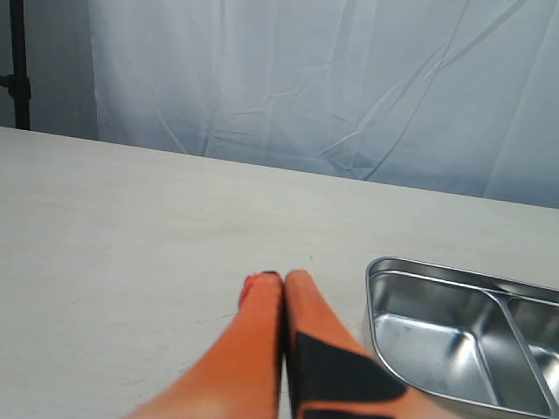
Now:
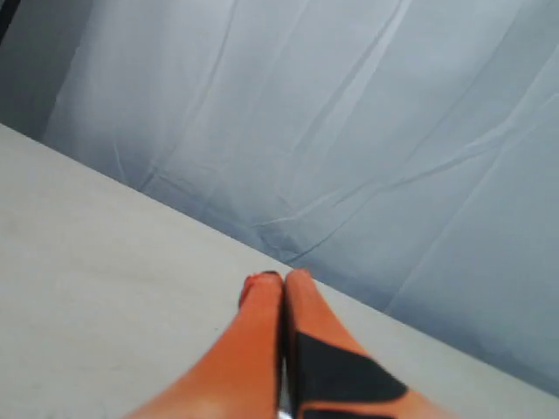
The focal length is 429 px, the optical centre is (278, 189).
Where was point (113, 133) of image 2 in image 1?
[157, 109]
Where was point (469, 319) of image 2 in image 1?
out of view
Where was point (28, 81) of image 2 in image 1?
[66, 88]
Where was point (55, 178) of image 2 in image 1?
[120, 168]
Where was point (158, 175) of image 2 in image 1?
[213, 136]
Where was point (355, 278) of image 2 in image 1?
[441, 172]
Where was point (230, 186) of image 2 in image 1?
[282, 123]
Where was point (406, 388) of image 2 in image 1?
on the gripper
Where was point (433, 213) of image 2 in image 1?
[509, 76]
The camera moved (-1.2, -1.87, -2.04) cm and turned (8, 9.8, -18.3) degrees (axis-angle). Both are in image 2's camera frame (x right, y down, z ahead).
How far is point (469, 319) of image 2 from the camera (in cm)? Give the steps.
Same point in image 1: out of view, so can't triangulate
Estimated depth ≈ 81.9 cm
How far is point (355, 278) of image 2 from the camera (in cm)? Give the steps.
Same point in image 1: (441, 172)
Lens distortion: small
With the camera's turn undone = (441, 172) rotated by (-8, -9.8, 18.3) degrees = (352, 270)
Disparity in y = 270 − 278 = -8 px, too small to triangulate
Estimated depth ≈ 79.3 cm
